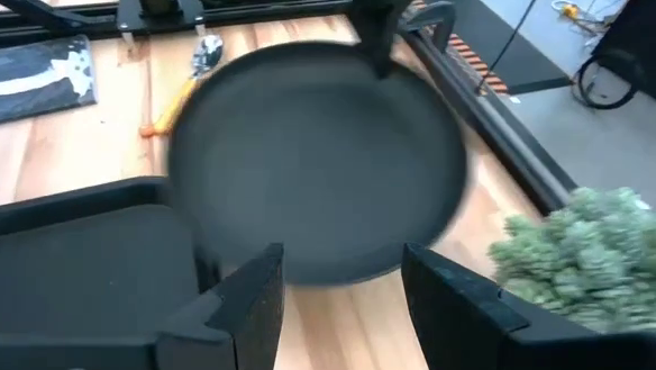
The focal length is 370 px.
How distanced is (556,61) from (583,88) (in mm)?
287

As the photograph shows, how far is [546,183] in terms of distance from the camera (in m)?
0.403

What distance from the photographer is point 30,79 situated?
45.5cm

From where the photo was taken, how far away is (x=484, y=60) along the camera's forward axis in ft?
6.845

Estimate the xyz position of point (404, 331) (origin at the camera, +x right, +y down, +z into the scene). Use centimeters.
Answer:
(6.5, 12.3, 30.6)

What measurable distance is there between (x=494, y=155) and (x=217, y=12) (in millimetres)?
458

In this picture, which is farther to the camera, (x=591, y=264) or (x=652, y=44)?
(x=652, y=44)

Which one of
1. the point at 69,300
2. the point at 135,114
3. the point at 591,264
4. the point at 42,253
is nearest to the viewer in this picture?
the point at 591,264

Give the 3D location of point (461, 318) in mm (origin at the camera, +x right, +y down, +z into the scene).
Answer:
(27, 27, 74)

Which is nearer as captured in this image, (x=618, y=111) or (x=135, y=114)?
(x=135, y=114)

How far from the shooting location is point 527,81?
2.002m

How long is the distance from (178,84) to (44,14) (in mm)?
219

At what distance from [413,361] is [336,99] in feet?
0.792

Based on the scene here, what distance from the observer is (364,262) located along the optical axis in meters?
0.273

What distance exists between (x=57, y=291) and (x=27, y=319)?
0.028m

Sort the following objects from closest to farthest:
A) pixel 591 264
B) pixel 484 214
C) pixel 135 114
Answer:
pixel 591 264 < pixel 484 214 < pixel 135 114

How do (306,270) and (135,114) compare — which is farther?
(135,114)

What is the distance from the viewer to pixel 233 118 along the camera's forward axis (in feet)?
1.113

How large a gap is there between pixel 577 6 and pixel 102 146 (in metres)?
3.108

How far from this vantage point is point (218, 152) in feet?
1.061

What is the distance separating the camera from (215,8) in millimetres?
577

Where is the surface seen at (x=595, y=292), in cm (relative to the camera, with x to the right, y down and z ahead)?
(16.0, 6.5, 22.1)

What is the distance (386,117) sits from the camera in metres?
0.349
